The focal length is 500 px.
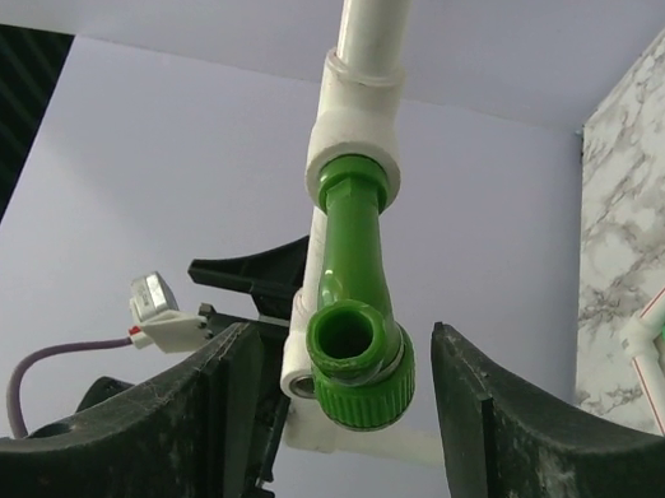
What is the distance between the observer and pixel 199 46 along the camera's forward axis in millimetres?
905

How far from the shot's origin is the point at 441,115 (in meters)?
0.922

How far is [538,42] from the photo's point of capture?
750mm

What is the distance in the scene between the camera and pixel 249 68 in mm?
931

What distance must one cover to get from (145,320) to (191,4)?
0.622 meters

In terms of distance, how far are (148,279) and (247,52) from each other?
2.006ft

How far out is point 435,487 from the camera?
69.2cm

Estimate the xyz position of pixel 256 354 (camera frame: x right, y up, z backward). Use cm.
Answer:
(-2.2, -3.1, -14.5)

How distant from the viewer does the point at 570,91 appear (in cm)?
82.7

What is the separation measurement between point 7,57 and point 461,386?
3.005 meters

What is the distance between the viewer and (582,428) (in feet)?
0.229

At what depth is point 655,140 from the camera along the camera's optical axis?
629 millimetres

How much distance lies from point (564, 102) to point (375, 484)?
2.307 ft

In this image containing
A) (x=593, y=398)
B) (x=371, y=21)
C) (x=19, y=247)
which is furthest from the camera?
(x=19, y=247)

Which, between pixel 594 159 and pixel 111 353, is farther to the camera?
pixel 594 159

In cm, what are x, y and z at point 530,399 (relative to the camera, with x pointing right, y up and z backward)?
(3.5, -2.7, -8.6)

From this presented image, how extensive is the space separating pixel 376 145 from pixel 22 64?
2974 millimetres

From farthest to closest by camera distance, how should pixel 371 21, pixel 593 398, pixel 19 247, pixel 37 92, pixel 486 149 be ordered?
pixel 37 92 > pixel 486 149 > pixel 19 247 > pixel 593 398 > pixel 371 21

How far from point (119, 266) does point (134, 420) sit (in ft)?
2.498

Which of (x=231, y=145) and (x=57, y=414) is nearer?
(x=57, y=414)

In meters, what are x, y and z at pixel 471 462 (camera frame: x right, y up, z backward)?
(0.026, -0.040, -0.089)

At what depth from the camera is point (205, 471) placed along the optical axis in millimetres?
99

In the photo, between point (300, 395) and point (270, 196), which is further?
point (270, 196)
